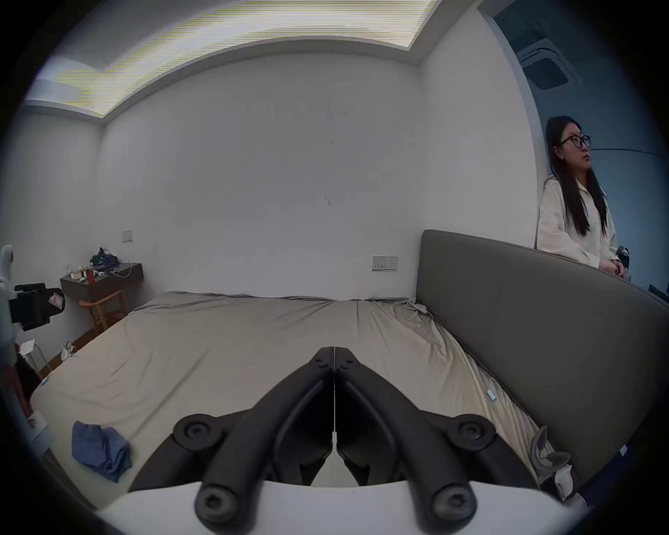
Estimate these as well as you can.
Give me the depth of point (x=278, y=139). Estimated at 106.6 cm.
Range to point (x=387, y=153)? 112.9 cm or so.
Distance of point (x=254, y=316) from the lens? Roughly 105.2 cm from the viewpoint.
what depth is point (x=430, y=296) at The camera is 113.4 cm from point (x=430, y=296).
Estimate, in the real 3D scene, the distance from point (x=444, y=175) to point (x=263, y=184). They're about 112.7 cm apart.
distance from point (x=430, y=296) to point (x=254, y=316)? About 105.5 cm apart.
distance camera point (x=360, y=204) Somewhere near 120.8 cm.
